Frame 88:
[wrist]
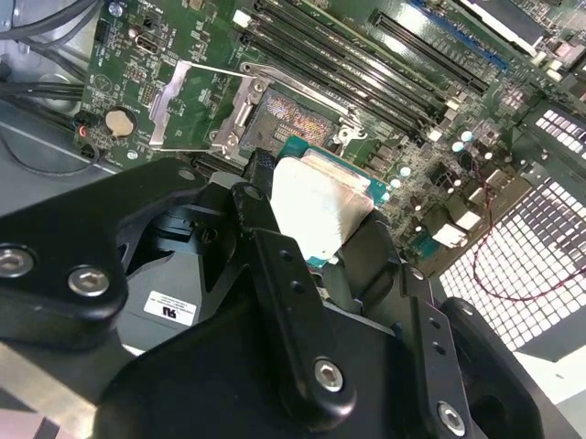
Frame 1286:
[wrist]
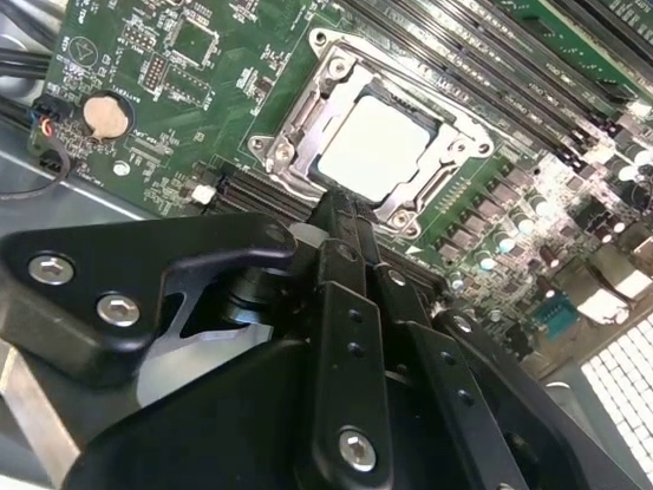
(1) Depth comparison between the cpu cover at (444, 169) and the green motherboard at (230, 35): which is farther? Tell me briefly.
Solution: That's the cpu cover.
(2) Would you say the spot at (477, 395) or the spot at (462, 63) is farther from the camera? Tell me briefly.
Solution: I think the spot at (462, 63).
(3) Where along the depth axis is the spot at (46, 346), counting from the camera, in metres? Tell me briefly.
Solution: The camera is 0.065 metres from the spot at (46, 346).
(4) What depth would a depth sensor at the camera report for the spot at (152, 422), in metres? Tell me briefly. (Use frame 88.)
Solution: It's about 0.050 metres away.
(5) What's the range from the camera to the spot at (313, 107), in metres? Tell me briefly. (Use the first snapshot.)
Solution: I'd say 0.257 metres.
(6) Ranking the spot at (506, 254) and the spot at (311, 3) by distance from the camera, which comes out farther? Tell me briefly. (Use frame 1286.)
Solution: The more distant is the spot at (506, 254).
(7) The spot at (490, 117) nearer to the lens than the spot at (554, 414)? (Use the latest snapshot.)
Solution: No
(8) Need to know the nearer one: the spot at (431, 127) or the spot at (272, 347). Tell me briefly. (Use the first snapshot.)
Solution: The spot at (272, 347).
